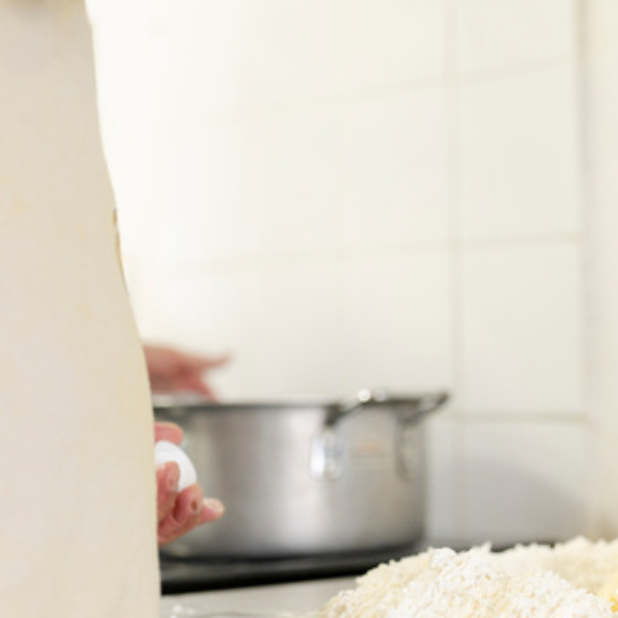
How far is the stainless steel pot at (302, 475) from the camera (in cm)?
120.2
